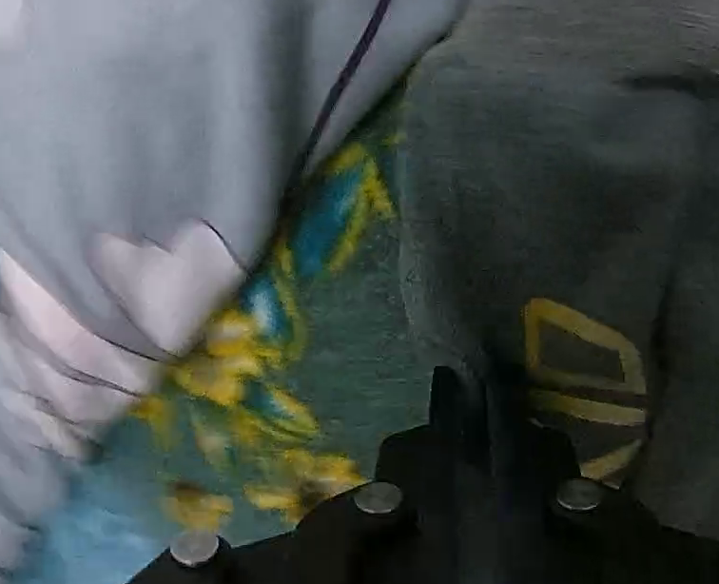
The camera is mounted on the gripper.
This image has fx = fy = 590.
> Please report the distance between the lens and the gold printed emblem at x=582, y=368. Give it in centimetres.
about 10.1 cm
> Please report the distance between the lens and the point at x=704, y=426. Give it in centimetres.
about 9.3 cm
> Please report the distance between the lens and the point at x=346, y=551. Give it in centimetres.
about 7.0 cm
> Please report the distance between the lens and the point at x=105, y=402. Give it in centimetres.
about 16.7 cm
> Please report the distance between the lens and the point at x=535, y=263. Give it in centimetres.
about 9.9 cm
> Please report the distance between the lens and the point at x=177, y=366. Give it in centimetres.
about 16.2 cm
